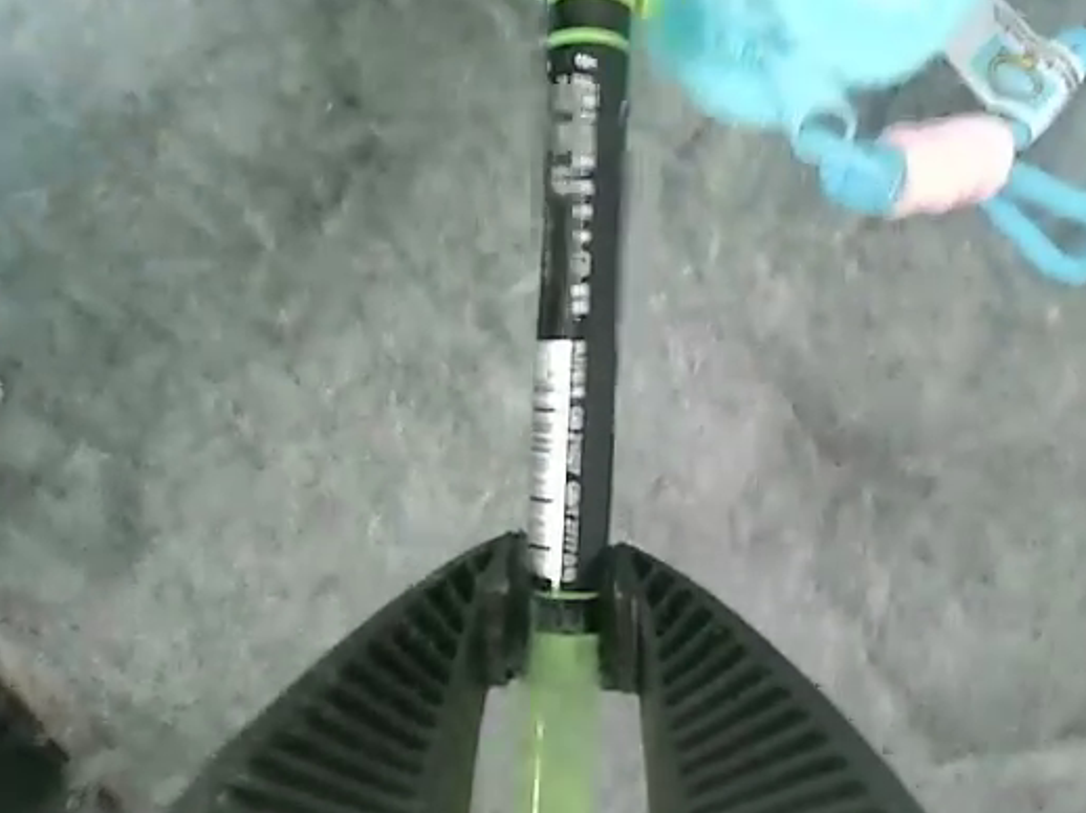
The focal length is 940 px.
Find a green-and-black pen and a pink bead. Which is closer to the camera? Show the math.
Green-and-black pen: at (575, 336), depth ~ 12.6 cm
Pink bead: at (929, 166), depth ~ 22.0 cm
Comparison: 12.6 < 22.0
Closer: green-and-black pen
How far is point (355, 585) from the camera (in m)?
0.237
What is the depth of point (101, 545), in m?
0.232
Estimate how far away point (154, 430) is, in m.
0.228
